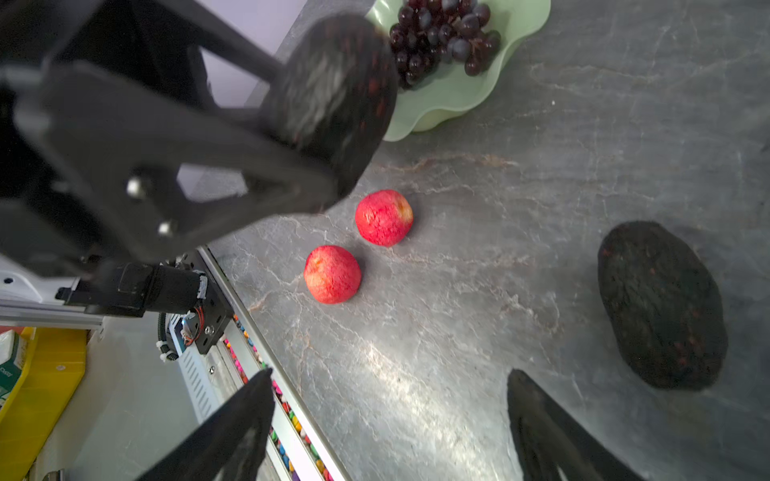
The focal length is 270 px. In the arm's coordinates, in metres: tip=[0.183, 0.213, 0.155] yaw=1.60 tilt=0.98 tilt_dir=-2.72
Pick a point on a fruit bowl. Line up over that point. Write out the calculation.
Fruit bowl: pixel (450, 92)
Where the gripper would land: (477, 369)
Error right in the picture ≈ 0.008 m (measured in the arm's xy plane; from this camera angle, the point appears left of the landing spot)
Error up in the picture ≈ 0.268 m
Picture right, in the arm's axes = (cos(yaw), sin(yaw)) = (cos(1.60), sin(1.60)) = (-0.029, 1.000)
Picture up, in the arm's axes = (-sin(yaw), cos(yaw)) = (-1.000, -0.029)
Move = error right × picture right + error up × picture up = 0.008 × (-0.029, 1.000) + 0.268 × (-1.000, -0.029) = (-0.268, 0.000) m
Target = tip + move = (0.183, 0.213) + (-0.268, 0.000) = (-0.085, 0.213) m
Distance to move = √((-0.268)² + 0.000²) = 0.268 m
Lined up before the move (within 0.02 m)? 0.268 ≥ 0.02, so no
